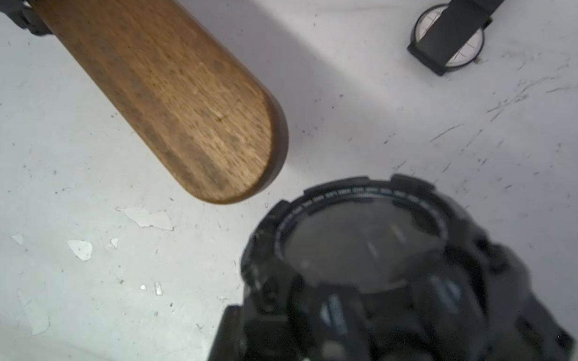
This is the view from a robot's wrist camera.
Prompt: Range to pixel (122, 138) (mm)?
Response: It's 199 millimetres away.

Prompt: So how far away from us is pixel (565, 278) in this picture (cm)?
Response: Close to 19.7 centimetres.

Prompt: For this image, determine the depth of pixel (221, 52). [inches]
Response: I'd say 4.5 inches.

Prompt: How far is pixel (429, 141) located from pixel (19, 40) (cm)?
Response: Best guess: 29.5 centimetres.

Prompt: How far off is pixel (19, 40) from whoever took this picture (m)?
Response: Its depth is about 0.204 metres.

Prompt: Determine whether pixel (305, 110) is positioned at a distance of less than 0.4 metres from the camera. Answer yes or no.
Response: yes

